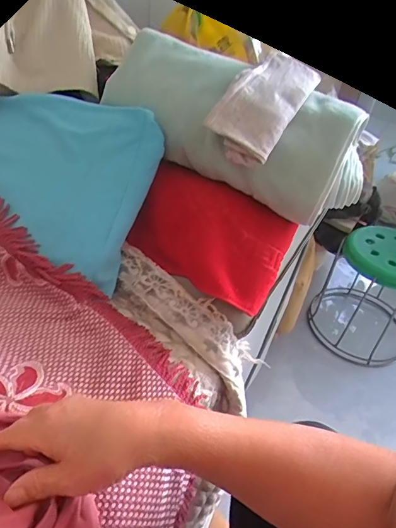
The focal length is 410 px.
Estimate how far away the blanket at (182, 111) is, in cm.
57.4
